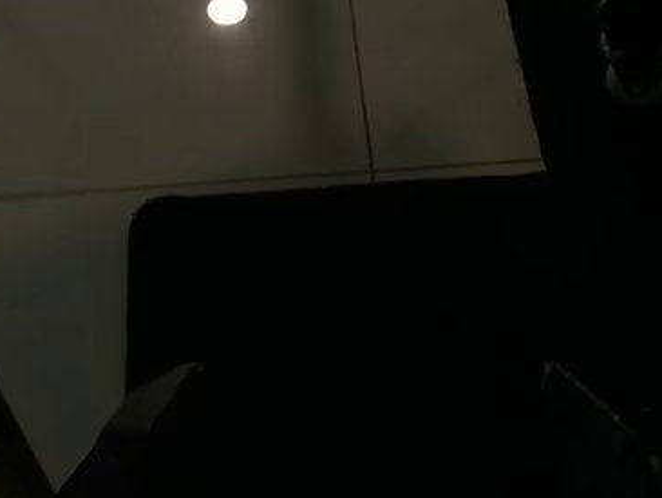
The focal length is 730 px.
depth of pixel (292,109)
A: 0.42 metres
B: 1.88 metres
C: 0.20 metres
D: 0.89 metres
D: 0.89 metres

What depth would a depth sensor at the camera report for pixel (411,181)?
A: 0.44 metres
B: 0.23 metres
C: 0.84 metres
C: 0.84 metres

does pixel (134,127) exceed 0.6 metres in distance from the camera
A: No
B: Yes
B: Yes

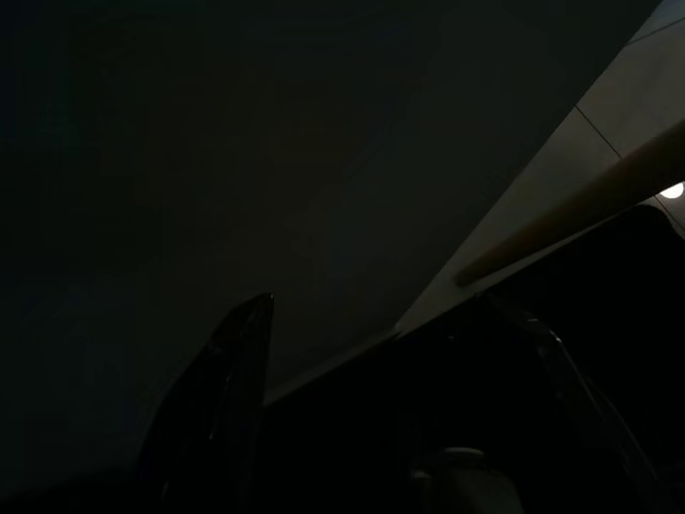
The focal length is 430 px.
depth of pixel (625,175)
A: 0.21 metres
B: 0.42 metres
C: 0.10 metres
B: 0.42 metres

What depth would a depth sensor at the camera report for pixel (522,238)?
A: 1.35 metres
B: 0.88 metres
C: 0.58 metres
C: 0.58 metres

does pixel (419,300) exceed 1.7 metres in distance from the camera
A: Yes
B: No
B: No

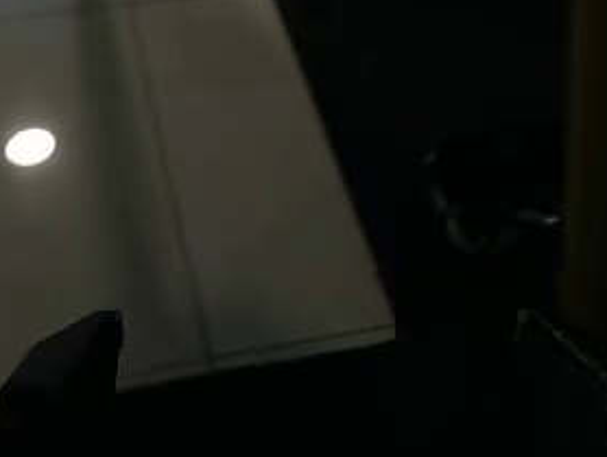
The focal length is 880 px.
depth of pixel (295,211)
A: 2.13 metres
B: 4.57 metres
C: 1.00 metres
C: 1.00 metres

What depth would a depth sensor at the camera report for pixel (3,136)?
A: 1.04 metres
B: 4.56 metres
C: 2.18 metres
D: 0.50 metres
A: 1.04 metres

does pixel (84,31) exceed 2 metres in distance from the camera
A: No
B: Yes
A: No

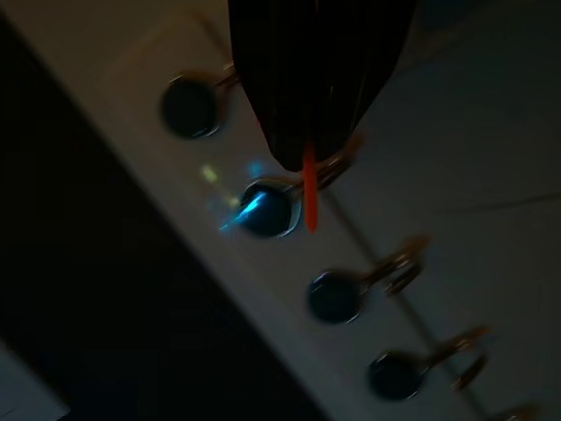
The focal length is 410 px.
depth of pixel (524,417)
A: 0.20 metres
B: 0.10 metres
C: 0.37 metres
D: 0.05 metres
A: 0.20 metres

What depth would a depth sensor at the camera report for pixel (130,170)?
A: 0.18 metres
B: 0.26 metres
A: 0.18 metres

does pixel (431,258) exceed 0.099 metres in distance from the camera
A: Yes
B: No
A: Yes

